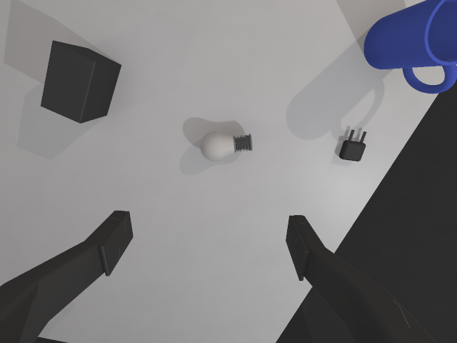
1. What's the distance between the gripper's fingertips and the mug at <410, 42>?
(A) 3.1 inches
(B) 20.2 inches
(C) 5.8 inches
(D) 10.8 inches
(D) 10.8 inches
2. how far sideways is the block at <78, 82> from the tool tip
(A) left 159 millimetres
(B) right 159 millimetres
(A) left 159 millimetres
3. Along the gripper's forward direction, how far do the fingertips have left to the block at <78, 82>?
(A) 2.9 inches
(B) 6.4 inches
(B) 6.4 inches
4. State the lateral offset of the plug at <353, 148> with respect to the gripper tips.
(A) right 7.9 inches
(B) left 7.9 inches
(A) right 7.9 inches
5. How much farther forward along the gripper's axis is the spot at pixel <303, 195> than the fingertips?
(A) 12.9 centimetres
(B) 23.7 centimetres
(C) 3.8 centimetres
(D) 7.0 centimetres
(B) 23.7 centimetres
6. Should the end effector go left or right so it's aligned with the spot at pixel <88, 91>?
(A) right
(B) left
(B) left
